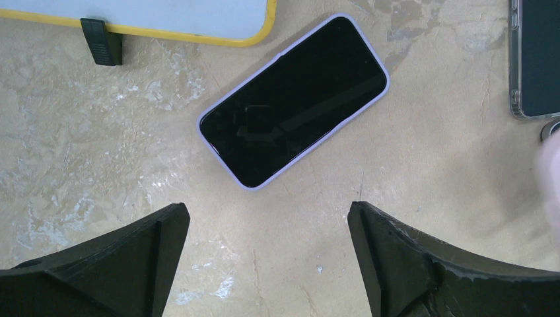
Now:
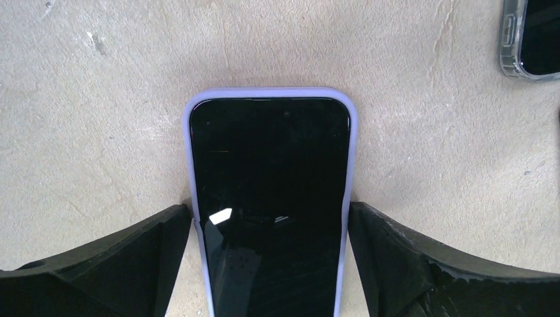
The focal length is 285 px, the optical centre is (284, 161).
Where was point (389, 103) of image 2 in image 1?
[462, 129]
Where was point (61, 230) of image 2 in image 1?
[271, 204]
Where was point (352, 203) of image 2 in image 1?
on the gripper
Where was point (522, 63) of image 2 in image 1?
[523, 110]
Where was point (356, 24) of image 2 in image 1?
[447, 91]
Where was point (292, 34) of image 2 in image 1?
[419, 94]
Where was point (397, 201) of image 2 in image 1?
[466, 185]
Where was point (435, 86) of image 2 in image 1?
[483, 122]
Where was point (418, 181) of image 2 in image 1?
[477, 173]
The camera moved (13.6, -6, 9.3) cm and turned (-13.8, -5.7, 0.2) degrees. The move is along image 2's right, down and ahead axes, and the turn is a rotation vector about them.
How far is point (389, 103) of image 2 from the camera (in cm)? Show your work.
Match in image 1: (462, 129)
Lens distortion: small
With the camera's turn undone = (462, 129) rotated by (13.8, 5.7, -0.2) degrees = (517, 50)
Shift in x = 517 - 389 = 128 px
Pixels from centre = 517 - 284 = 233 px
Depth = (focal length × move right - pixels from centre × move ahead) / shift = (285 × 13.6 - 233 × 9.3) / 128 = (3876 - 2166.9) / 128 = 1709.1 / 128 = 13.4 cm
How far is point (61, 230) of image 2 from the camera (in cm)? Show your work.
Match in image 1: (271, 204)
Lens distortion: small
With the camera's turn undone = (271, 204) rotated by (13.8, 5.7, -0.2) degrees = (300, 135)
Shift in x = 300 - 61 = 239 px
Pixels from centre = 300 - 284 = 16 px
Depth = (focal length × move right - pixels from centre × move ahead) / shift = (285 × 13.6 - 16 × 9.3) / 239 = (3876 - 148.8) / 239 = 3727.2 / 239 = 15.6 cm
